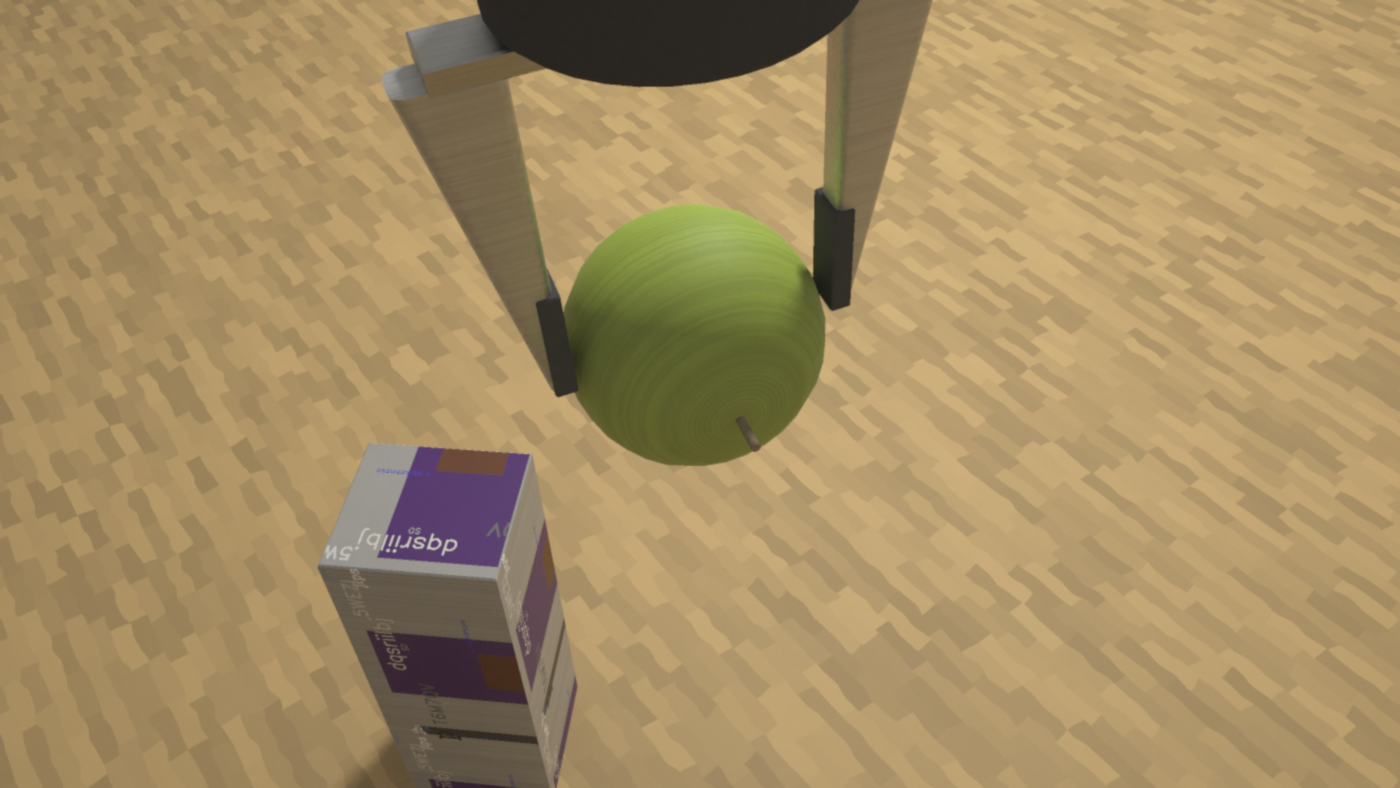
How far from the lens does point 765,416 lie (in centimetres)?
29.1

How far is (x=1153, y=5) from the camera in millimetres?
1118

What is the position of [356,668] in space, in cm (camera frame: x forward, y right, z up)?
(63.2, -18.7, -14.9)

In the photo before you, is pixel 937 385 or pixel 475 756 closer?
pixel 475 756

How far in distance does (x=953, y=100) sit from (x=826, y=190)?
77.7 centimetres

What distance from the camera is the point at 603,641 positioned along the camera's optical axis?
640mm

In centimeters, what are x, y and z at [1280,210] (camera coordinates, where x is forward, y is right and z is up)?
(89.2, 44.6, 14.1)

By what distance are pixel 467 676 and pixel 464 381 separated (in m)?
0.322

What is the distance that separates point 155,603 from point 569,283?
1.147 feet

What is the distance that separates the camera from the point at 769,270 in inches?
11.13

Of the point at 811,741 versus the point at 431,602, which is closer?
the point at 431,602

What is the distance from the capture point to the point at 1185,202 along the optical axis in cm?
90.2

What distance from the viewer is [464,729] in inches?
20.87

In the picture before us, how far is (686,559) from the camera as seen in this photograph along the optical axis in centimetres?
67.7

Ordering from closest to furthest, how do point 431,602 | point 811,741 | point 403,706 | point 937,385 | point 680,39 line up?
point 680,39 < point 431,602 < point 403,706 < point 811,741 < point 937,385

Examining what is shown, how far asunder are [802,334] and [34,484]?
630 millimetres

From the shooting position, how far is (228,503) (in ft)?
2.344
